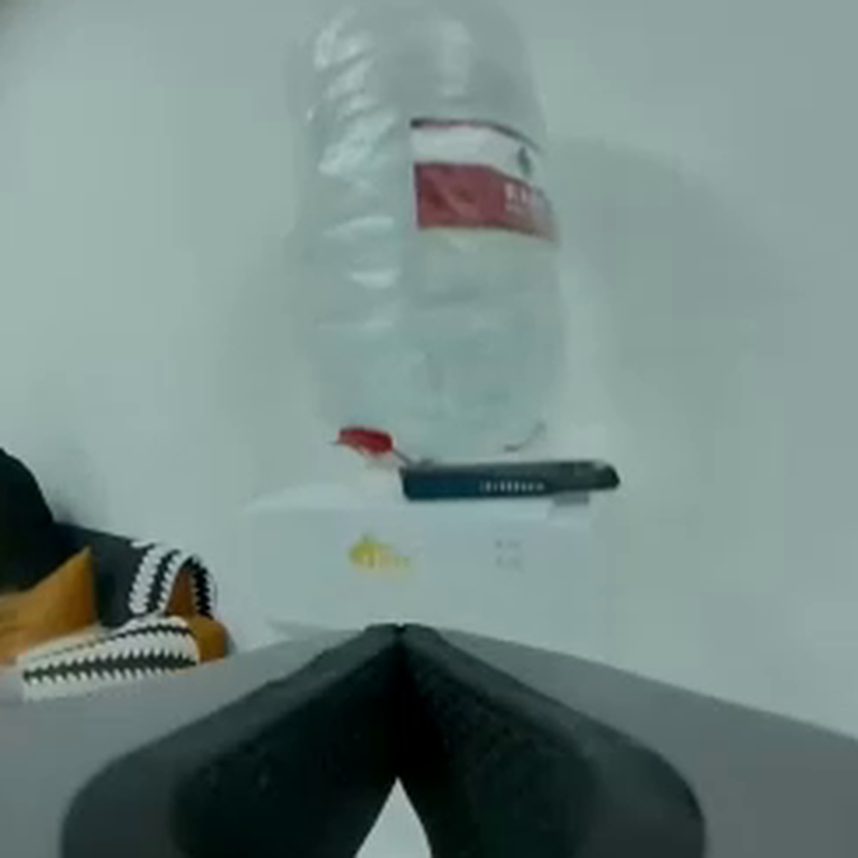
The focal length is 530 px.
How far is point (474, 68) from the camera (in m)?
0.45
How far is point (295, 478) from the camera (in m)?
0.82
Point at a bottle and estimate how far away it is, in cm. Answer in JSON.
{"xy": [425, 225], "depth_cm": 42.8}
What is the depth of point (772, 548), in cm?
53.5
